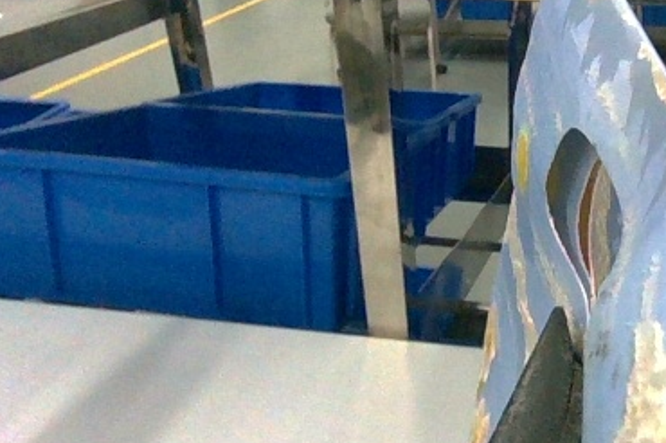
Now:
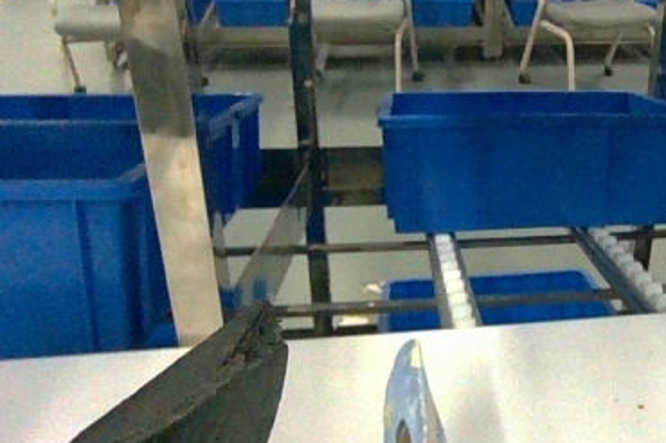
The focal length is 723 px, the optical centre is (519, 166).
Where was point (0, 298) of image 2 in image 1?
[241, 268]
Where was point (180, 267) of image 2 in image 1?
[373, 266]
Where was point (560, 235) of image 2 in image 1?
out of view
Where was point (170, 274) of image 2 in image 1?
[364, 271]
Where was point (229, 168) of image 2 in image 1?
[443, 164]
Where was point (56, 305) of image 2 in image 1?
[280, 280]
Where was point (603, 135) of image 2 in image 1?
out of view
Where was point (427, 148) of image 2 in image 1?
hidden
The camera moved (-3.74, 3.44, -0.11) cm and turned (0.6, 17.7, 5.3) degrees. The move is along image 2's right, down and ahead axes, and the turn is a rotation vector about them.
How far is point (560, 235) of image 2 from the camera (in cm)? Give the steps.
In image 1: out of view, so can't triangulate
Depth ≈ 117.6 cm
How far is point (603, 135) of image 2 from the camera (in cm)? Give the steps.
In image 1: out of view, so can't triangulate
Depth ≈ 106.1 cm
